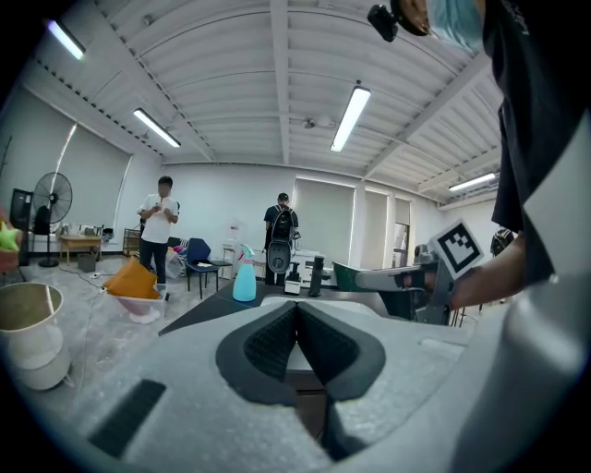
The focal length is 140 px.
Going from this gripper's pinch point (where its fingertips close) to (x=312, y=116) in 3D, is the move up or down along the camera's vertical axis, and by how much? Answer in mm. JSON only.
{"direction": "up", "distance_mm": 1687}

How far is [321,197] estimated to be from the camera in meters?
3.342

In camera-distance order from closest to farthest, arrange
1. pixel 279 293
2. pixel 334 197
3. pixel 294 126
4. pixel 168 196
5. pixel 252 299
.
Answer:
pixel 252 299 < pixel 279 293 < pixel 168 196 < pixel 294 126 < pixel 334 197

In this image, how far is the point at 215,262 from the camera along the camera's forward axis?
2.311m

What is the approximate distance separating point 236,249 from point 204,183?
1969 mm

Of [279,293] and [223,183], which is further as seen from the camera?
[223,183]

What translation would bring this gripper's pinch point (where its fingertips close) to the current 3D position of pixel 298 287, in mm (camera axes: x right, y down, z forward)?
(4, 186, 490)

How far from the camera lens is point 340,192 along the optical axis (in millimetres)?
3385

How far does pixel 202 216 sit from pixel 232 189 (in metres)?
0.999

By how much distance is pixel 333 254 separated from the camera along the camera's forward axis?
10.875 feet

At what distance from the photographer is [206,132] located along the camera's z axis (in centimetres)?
216.9

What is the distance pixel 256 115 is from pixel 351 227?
3.112m

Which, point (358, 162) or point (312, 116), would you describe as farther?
point (358, 162)

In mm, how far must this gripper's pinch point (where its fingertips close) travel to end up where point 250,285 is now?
435

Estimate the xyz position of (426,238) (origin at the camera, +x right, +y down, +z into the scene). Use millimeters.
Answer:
(3900, 133, 3291)

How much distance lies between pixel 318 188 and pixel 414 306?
3444 mm

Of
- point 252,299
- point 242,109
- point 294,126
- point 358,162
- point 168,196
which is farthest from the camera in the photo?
point 358,162

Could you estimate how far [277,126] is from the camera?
205.9cm

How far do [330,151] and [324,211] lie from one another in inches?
54.15

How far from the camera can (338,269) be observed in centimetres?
288.6

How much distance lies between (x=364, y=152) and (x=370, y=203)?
1420 millimetres

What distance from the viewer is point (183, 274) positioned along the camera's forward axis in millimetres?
2275

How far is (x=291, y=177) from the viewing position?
128.23 inches

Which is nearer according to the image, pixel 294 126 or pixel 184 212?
pixel 294 126

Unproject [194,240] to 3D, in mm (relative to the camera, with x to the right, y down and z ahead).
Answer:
(-1640, 101, 1958)

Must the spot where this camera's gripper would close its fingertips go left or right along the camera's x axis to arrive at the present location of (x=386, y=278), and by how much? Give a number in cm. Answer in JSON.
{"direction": "right", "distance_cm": 11.9}

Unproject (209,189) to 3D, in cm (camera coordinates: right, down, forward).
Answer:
(-220.2, -113.0, 311.3)
